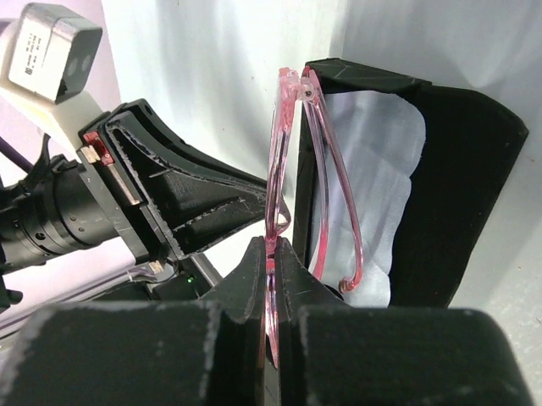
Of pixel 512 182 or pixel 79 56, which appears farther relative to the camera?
pixel 79 56

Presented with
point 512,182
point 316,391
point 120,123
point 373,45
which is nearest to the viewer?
point 316,391

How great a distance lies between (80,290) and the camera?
2.416 ft

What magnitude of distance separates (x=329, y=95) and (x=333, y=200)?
0.058 m

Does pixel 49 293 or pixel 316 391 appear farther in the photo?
pixel 49 293

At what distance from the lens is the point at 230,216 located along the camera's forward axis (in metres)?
0.237

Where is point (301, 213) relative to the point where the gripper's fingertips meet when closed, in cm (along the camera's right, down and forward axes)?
(1.7, -1.2, 5.1)

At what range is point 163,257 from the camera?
0.222 metres

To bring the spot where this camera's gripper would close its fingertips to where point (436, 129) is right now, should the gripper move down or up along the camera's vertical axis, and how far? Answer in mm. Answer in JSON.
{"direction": "up", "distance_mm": 49}

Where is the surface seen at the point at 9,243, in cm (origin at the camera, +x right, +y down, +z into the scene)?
(-17.1, 2.4, 21.1)

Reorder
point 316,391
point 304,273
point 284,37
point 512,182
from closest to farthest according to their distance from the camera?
point 316,391, point 304,273, point 512,182, point 284,37

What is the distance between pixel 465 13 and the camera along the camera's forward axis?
0.123 meters

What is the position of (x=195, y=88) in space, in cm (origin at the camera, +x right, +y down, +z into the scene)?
(-7.8, -11.4, 32.2)

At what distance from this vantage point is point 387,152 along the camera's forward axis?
0.170 metres

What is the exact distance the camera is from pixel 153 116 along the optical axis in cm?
22.9

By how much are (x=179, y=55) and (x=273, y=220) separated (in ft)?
0.837

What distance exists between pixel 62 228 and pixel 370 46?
21.1 centimetres

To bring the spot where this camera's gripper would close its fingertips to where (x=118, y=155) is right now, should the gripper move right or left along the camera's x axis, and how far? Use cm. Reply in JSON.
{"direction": "left", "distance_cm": 8.9}

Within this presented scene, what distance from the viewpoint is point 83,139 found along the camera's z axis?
0.604 ft

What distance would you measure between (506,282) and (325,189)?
9.2cm

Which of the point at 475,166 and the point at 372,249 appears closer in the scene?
the point at 475,166

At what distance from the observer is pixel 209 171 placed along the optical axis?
223mm

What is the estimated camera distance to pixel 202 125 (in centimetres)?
33.4

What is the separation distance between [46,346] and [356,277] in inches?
7.49

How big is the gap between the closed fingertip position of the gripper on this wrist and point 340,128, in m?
0.078

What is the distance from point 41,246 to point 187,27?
0.217m

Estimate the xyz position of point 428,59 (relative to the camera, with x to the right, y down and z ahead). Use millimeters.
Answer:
(65, -62, 139)
